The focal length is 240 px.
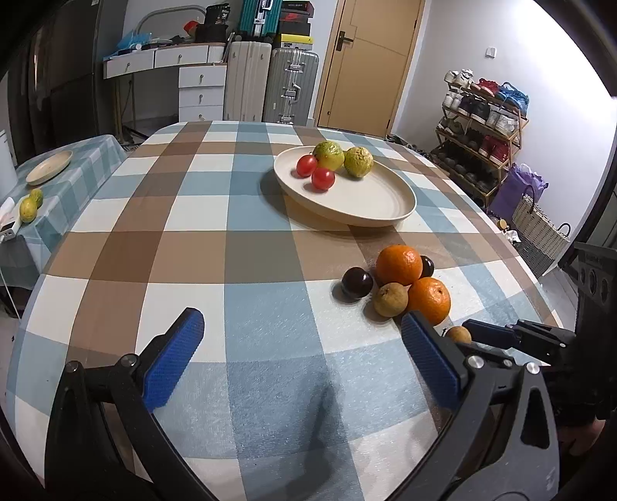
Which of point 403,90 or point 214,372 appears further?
point 403,90

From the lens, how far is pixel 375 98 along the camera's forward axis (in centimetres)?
250.4

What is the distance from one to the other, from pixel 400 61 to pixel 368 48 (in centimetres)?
48.9

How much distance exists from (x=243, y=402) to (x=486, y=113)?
226.7 centimetres

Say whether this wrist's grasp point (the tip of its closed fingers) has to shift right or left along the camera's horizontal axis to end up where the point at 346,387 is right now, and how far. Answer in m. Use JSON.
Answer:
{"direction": "right", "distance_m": 0.036}

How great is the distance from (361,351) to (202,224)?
229mm

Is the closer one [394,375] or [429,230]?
[394,375]

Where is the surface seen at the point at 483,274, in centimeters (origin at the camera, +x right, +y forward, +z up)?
(29.5, 29.9, -5.4)

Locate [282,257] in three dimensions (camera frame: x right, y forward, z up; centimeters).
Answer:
(-2.2, 26.0, -1.8)

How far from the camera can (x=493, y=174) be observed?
4.861 feet

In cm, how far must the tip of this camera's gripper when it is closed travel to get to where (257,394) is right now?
8.9

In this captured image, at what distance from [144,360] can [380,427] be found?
174 mm

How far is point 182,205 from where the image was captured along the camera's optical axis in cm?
29.7

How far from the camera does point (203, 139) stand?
488mm

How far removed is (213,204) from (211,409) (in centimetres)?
25.4

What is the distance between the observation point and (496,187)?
1438mm

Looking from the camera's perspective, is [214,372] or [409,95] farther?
[409,95]

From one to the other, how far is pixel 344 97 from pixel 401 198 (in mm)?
2620

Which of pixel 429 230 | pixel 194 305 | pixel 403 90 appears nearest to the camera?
pixel 194 305

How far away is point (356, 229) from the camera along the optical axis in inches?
12.70

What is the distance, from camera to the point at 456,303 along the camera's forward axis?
9.71 inches

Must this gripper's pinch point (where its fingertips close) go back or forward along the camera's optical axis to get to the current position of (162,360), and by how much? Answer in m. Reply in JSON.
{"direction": "back", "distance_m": 0.063}

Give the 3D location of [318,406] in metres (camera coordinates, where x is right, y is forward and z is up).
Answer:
(0.013, 0.148, -0.126)

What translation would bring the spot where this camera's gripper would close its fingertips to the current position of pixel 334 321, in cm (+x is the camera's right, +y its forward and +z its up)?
(3.0, 8.0, -4.0)

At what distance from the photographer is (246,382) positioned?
0.508ft

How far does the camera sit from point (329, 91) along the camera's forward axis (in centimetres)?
233.0

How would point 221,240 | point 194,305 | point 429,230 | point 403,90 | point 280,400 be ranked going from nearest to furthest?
1. point 280,400
2. point 194,305
3. point 221,240
4. point 429,230
5. point 403,90
